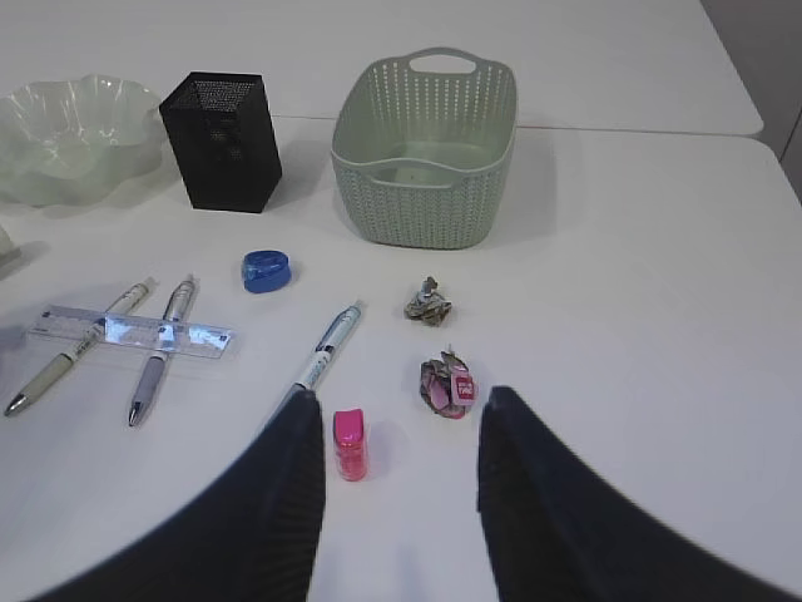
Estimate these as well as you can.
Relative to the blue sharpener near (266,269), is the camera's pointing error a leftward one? No
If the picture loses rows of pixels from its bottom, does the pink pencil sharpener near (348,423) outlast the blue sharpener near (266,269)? No
